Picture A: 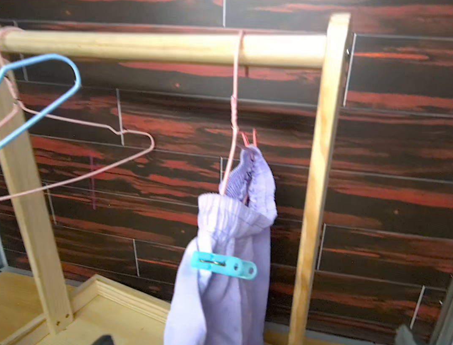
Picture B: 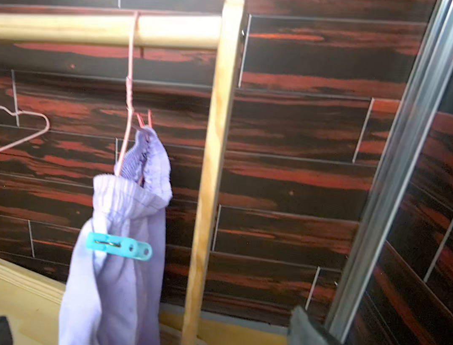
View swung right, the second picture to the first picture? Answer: no
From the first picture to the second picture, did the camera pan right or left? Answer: right
